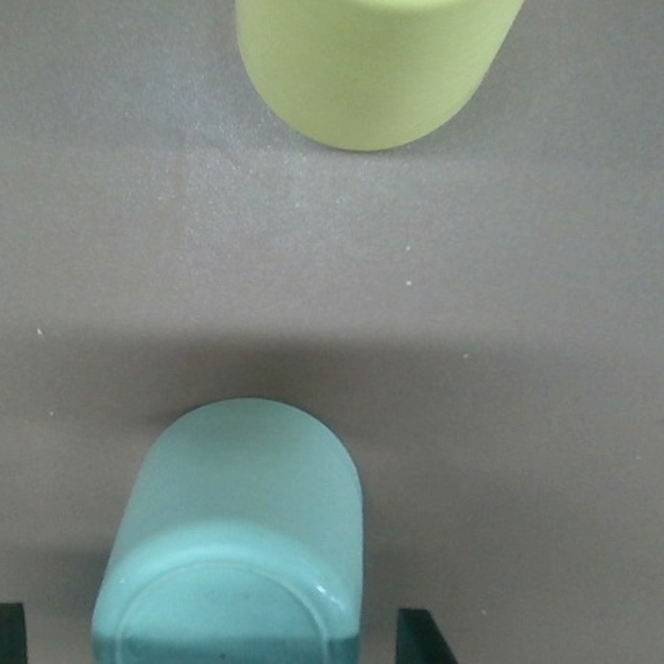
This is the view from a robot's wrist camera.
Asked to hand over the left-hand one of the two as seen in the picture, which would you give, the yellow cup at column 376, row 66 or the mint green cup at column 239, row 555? the mint green cup
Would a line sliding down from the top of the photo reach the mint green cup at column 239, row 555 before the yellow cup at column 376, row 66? no
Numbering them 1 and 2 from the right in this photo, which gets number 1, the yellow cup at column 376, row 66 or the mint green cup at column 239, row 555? the yellow cup
